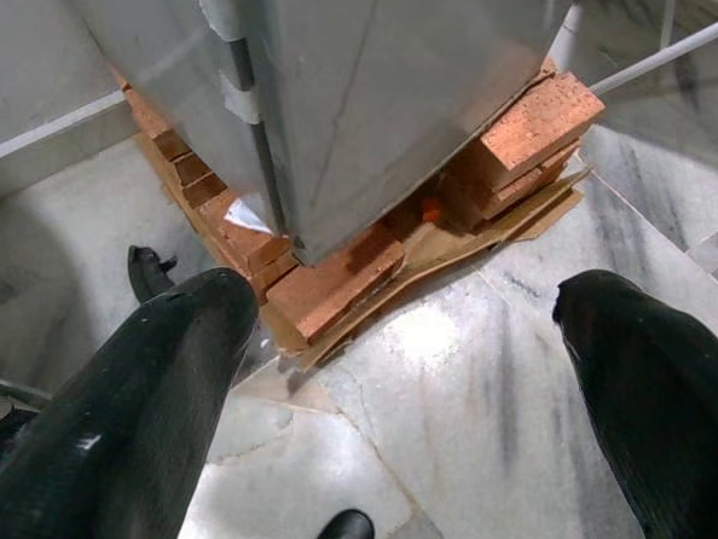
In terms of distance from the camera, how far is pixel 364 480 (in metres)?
0.672

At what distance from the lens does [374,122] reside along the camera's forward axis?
1.362 ft

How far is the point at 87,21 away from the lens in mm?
582

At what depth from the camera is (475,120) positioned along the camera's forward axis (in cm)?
60.6

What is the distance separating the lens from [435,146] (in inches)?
22.39

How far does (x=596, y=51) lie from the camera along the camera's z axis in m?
0.970

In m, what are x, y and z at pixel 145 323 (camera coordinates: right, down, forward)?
(-0.030, 0.008, 0.070)

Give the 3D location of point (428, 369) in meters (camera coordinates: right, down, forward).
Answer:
(0.104, 0.149, 0.732)

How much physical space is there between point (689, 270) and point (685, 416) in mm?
910

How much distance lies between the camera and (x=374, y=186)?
0.519 metres

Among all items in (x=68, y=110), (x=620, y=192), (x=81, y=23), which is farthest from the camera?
(x=620, y=192)

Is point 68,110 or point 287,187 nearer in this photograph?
point 287,187

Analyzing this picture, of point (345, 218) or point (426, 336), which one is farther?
point (426, 336)

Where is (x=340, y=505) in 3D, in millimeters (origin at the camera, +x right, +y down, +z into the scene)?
(-25, 317, 659)

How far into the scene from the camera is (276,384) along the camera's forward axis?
27.94 inches

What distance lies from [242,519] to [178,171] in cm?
48.5

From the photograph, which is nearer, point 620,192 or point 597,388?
point 597,388

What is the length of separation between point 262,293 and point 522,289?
411 millimetres

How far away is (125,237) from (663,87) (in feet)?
3.406

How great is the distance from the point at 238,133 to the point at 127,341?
14.13 inches

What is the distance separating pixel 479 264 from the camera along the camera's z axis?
2.621 feet

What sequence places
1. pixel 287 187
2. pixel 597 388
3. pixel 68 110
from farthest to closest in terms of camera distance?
pixel 68 110 → pixel 287 187 → pixel 597 388

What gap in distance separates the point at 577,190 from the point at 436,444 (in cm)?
50.3
